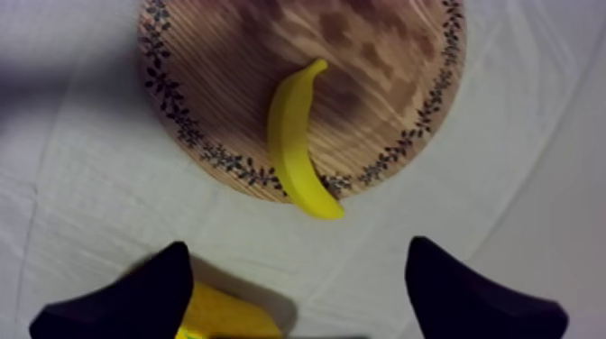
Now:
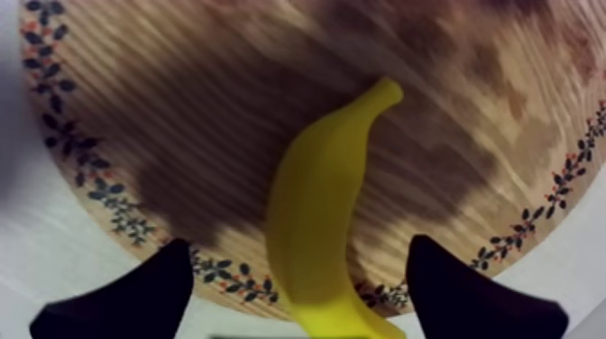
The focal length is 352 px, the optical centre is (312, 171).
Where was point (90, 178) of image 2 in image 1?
[170, 105]
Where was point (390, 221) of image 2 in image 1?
[325, 135]
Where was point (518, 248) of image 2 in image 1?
[404, 156]
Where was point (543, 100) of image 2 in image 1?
[403, 69]
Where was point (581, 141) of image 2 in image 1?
[431, 91]
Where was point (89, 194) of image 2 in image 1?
[167, 115]
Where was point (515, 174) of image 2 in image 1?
[392, 109]
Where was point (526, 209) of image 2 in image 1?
[403, 130]
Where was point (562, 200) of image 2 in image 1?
[427, 126]
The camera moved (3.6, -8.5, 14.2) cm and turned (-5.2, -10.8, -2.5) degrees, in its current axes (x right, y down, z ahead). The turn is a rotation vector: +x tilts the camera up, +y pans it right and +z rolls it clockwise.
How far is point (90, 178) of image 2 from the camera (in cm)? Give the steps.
Match in image 1: (170, 105)
Lens distortion: too large to triangulate
Depth by eye ~ 13.1 cm
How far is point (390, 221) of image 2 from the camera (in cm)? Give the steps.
Match in image 1: (325, 135)
Lens distortion: small
Without the rotation = (325, 135) rotated by (5.2, 10.8, 2.5) degrees = (396, 103)
Parallax in y = 103 - 221 = -118 px
Pixels from centre = 103 - 171 = -68 px
Depth = (focal length * move down - pixels from centre * move ahead) / parallax = (352 * (-8.5) - (-68) * 14.2) / (-118) = (-2992 - (-965.6)) / (-118) = -2026.4 / (-118) = 17.2 cm
